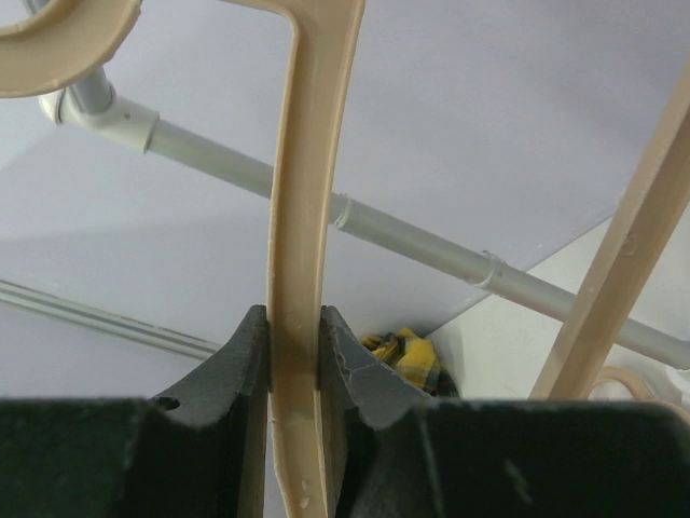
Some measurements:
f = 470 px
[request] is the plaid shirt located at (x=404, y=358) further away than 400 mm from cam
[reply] Yes.
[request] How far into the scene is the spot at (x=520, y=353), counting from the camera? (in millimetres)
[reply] 638 mm.
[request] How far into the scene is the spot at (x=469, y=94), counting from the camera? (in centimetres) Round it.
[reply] 48 cm.
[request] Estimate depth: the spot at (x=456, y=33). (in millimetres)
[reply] 431 mm.
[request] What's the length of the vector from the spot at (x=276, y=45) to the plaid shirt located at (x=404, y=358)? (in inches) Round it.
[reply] 19 in.
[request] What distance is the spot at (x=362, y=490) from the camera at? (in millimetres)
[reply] 58 mm.
